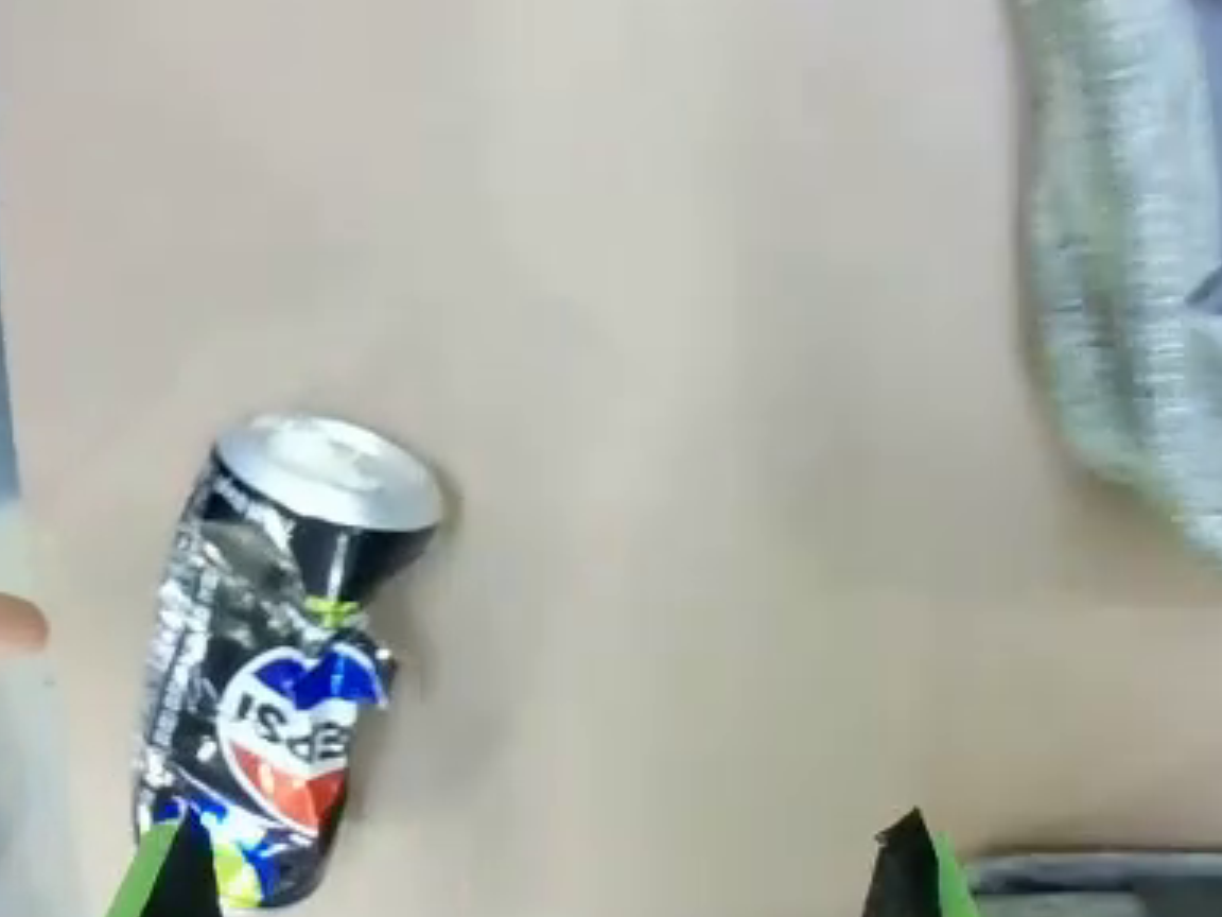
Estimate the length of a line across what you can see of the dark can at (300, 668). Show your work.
True span: about 5.4 cm
Endpoints: (157, 625), (386, 694)
Apparent span = sqrt((386 - 157)^2 + (694 - 625)^2) = 239 px
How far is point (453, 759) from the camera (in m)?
0.29
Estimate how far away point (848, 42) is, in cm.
21.9
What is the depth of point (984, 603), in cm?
23.4
